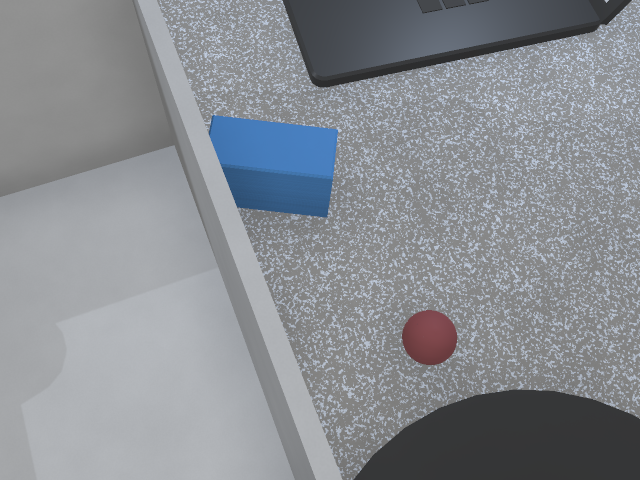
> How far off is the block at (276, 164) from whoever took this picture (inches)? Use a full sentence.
Looking through the camera, the block at (276, 164) is about 14.3 inches away.
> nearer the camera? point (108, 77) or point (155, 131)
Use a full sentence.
The nearer to the camera, of point (108, 77) and point (155, 131), is point (108, 77).
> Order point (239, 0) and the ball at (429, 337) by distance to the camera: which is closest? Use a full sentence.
Comparing how far point (239, 0) and the ball at (429, 337) are from the camera, the nearer is the ball at (429, 337).
